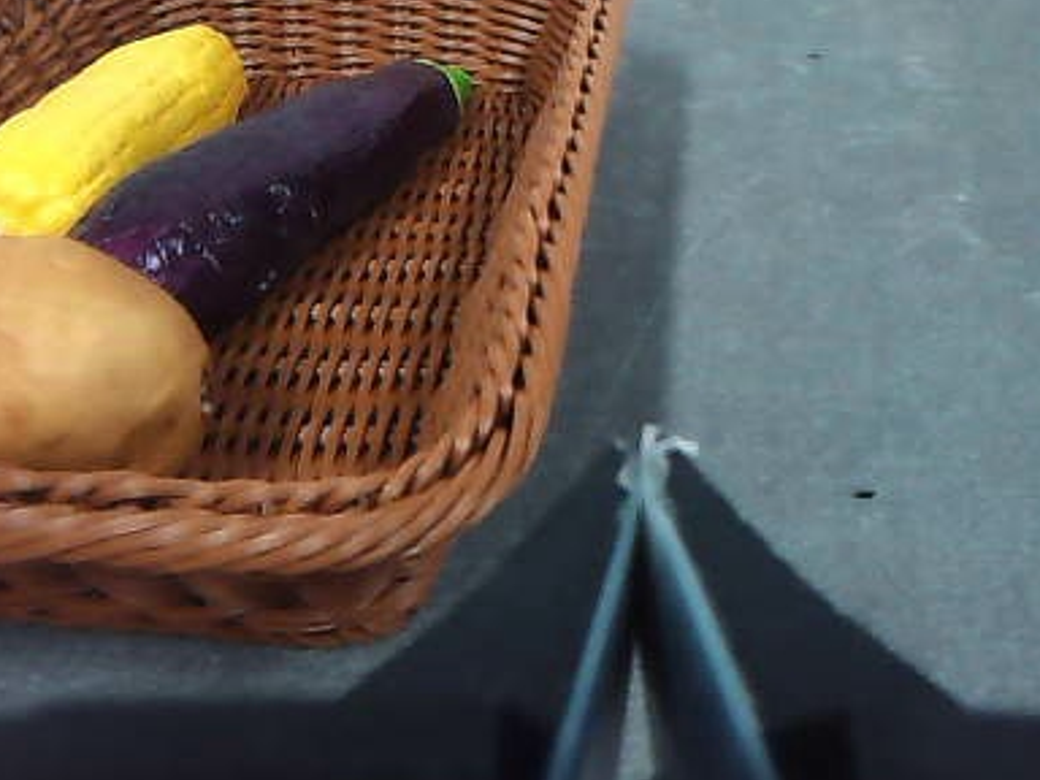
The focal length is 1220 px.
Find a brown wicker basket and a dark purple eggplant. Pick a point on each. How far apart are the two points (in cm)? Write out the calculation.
Brown wicker basket: at (383, 394), depth ≈ 30.1 cm
Dark purple eggplant: at (228, 212), depth ≈ 29.8 cm
Gap across the image ≈ 5.8 cm
Depth gap = 30.1 − 29.8 = 0.3 cm
Total distance = √(gap across the image² + depth gap²) = √(5.8² + 0.3²) = 5.8 cm
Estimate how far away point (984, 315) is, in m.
0.351
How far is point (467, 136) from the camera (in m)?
0.404
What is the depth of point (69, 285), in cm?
23.8
